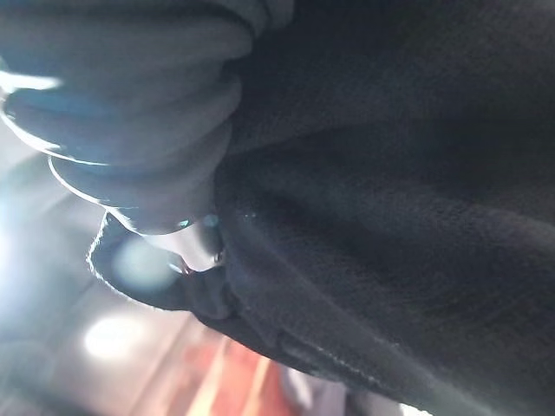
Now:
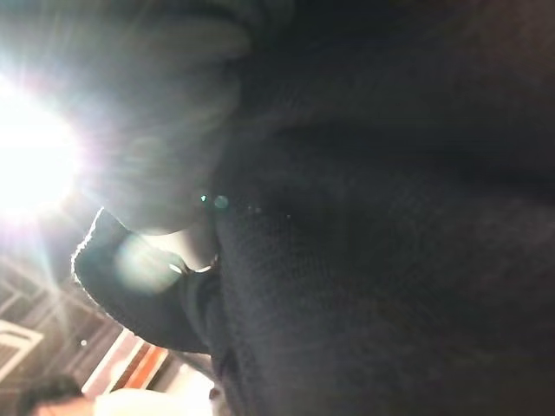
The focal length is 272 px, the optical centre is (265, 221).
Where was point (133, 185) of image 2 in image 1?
moved
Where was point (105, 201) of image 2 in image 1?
moved
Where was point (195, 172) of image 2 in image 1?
moved
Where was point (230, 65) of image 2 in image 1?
on the gripper
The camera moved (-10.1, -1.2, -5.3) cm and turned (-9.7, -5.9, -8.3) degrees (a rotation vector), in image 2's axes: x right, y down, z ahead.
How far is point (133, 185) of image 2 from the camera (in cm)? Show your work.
Same point in image 1: it moved, so can't triangulate
Depth by eye ≈ 6.2 cm
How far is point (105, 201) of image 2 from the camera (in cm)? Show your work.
Same point in image 1: it moved, so can't triangulate
Depth by eye ≈ 6.6 cm
